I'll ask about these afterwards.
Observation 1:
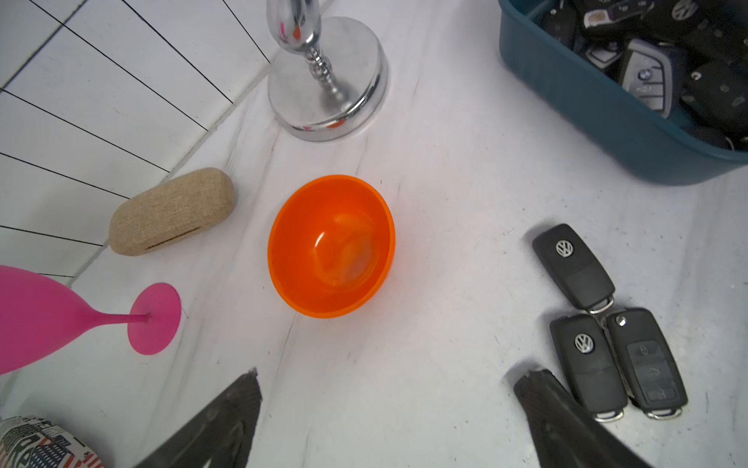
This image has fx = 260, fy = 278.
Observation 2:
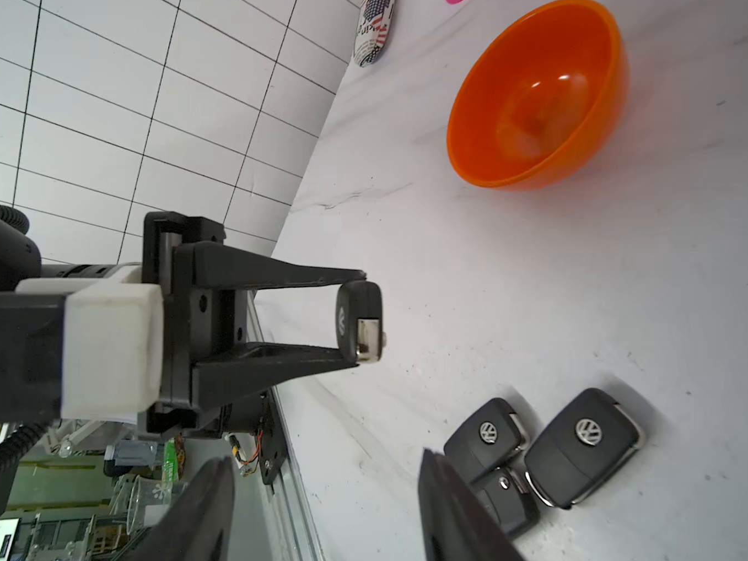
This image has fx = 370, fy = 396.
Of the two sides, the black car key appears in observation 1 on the right.
